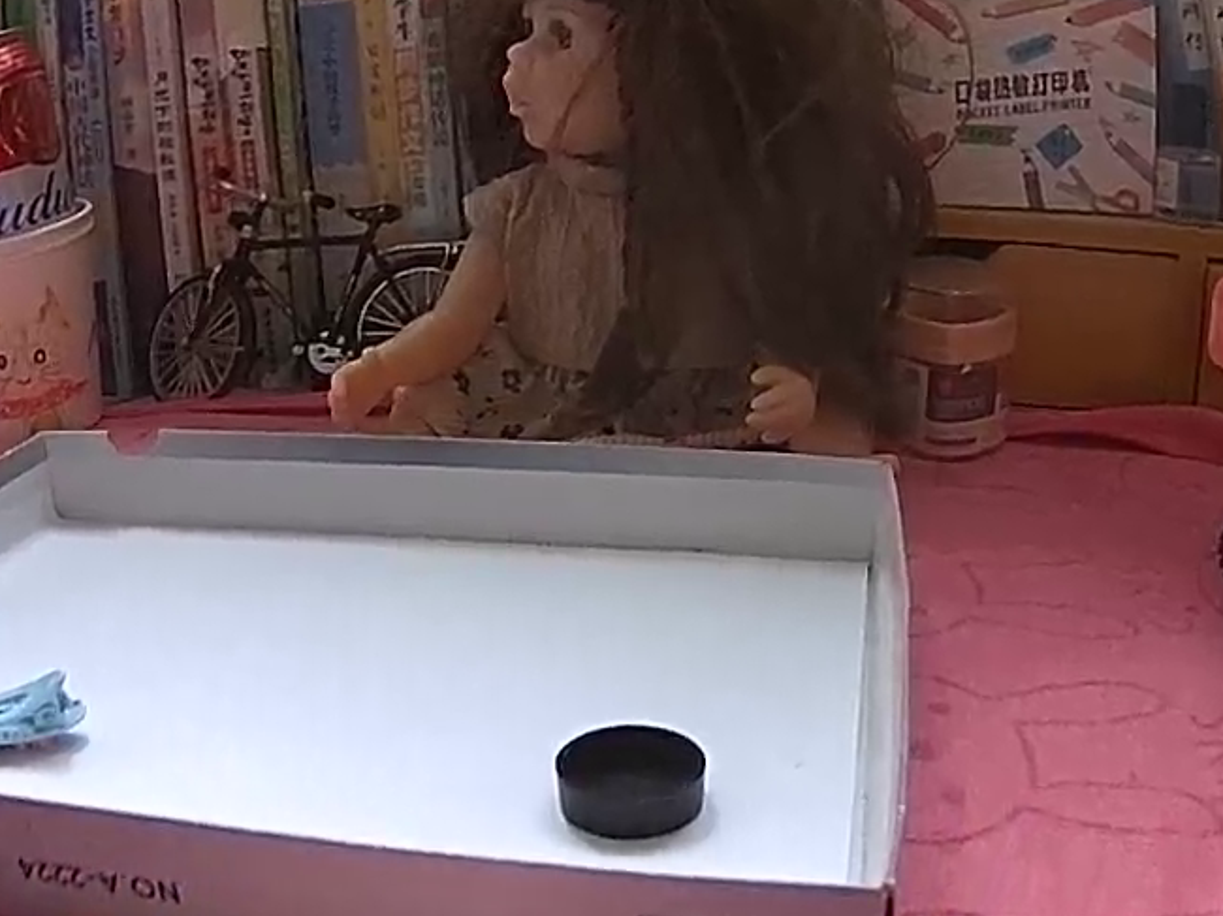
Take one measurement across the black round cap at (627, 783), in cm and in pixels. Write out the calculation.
Physical size ≈ 3.3 cm
Endpoints: (557, 783), (704, 783)
Size in the image = 704 - 557 = 147 px
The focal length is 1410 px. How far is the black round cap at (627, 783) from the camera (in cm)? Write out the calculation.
Distance from the camera = focal length · physical size / size in the image = 1410 · 3.3 / 147 = 31.7 cm
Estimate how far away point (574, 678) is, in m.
0.377
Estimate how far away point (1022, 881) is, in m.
0.290
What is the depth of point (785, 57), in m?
0.431
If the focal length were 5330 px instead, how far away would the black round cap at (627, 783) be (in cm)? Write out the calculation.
Distance from the camera = focal length · physical size / size in the image = 5330 · 3.3 / 147 = 119.7 cm
